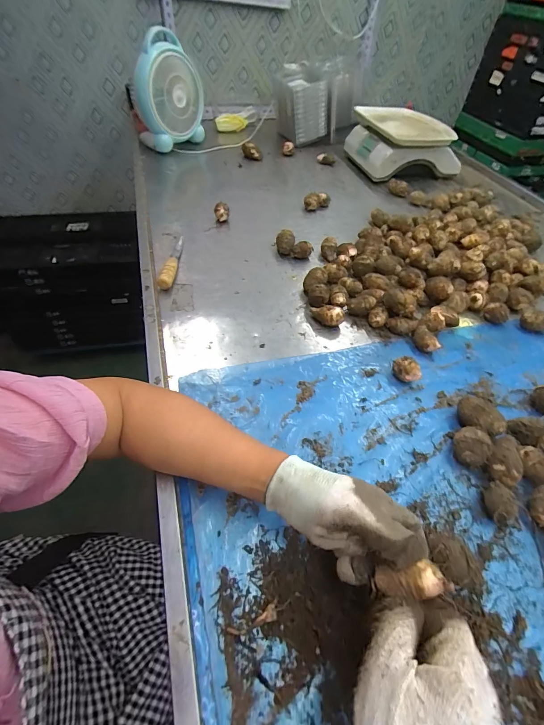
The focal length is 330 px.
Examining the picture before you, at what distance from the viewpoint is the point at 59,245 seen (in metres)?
1.245

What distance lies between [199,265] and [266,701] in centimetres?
63.5

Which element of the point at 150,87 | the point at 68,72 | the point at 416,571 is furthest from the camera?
the point at 68,72

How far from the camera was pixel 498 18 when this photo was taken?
124.9 centimetres

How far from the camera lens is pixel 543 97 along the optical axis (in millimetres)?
1185

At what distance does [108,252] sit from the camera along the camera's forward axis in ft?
4.013

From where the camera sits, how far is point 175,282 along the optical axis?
24.50 inches

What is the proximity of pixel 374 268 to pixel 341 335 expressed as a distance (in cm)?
17.7

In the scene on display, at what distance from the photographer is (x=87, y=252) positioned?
122.0 centimetres

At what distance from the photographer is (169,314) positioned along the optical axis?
0.571 meters

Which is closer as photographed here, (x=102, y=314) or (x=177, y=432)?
(x=177, y=432)

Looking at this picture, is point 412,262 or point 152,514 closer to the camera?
point 412,262

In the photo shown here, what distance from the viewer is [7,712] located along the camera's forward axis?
214 millimetres

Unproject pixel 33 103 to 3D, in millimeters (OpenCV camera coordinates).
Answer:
(-839, -913, 1169)

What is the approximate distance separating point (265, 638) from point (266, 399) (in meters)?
0.263

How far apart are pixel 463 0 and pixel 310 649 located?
6.257 ft

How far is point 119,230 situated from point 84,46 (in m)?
0.560

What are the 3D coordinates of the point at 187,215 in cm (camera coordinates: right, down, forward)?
(-20.6, -35.8, 81.1)

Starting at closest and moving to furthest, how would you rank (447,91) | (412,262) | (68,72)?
(412,262) < (68,72) < (447,91)

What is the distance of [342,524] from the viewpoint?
0.274 m

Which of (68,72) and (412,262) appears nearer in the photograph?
(412,262)

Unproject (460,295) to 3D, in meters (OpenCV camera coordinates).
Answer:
(0.340, -0.120, 0.598)

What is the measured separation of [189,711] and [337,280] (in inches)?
23.89
